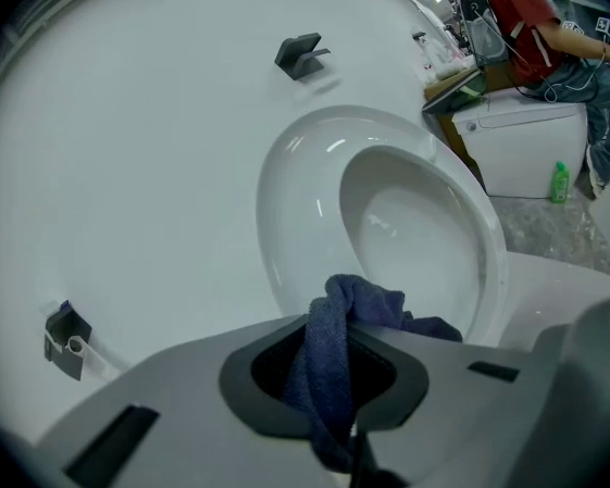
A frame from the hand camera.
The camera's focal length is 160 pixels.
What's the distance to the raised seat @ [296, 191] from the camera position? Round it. 14 cm
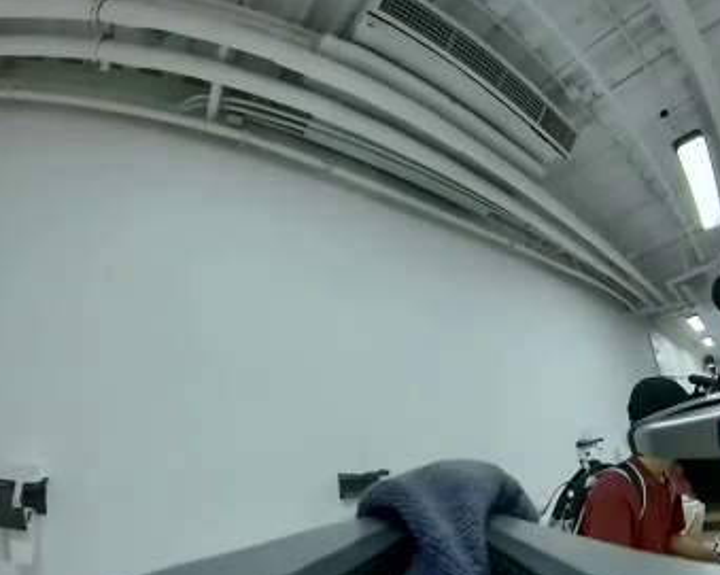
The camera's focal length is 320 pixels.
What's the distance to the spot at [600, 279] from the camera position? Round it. 269 cm
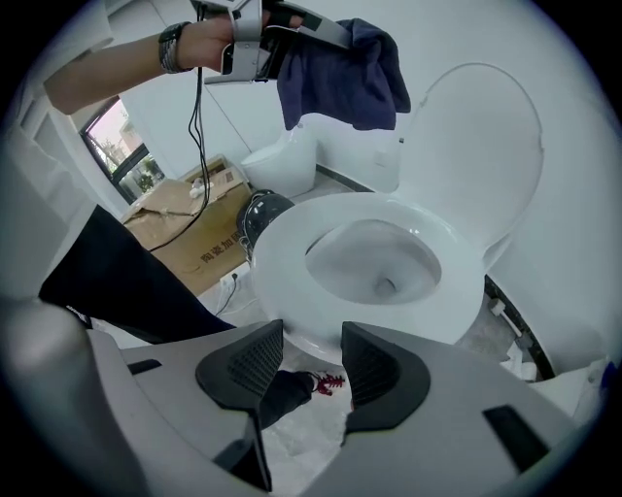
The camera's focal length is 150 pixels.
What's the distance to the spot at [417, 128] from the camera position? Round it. 27 cm
